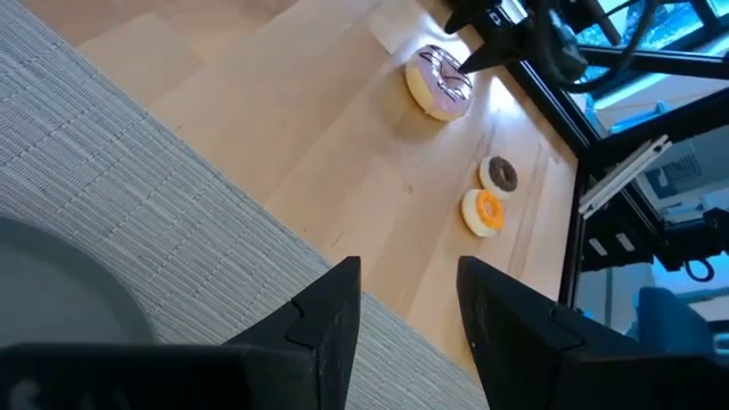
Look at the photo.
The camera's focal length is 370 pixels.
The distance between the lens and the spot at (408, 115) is 37cm.
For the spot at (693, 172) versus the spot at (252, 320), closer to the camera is the spot at (252, 320).
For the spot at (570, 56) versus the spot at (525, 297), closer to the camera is the spot at (525, 297).
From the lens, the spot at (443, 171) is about 38cm away.
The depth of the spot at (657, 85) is 243cm.
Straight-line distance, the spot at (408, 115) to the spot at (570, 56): 15cm.
